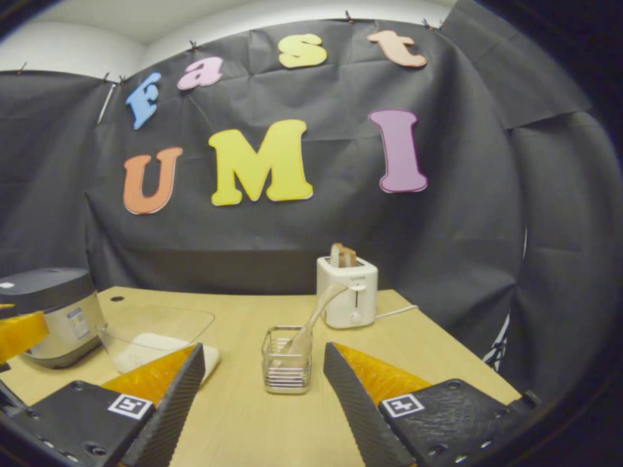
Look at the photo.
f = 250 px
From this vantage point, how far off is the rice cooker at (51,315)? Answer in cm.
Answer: about 22.4 centimetres
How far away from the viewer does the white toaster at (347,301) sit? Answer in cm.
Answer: about 54.5 centimetres
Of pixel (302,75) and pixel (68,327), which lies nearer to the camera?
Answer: pixel (68,327)
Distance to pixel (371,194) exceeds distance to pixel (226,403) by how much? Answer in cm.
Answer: about 49.2 centimetres
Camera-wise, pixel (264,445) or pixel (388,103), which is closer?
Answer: pixel (264,445)
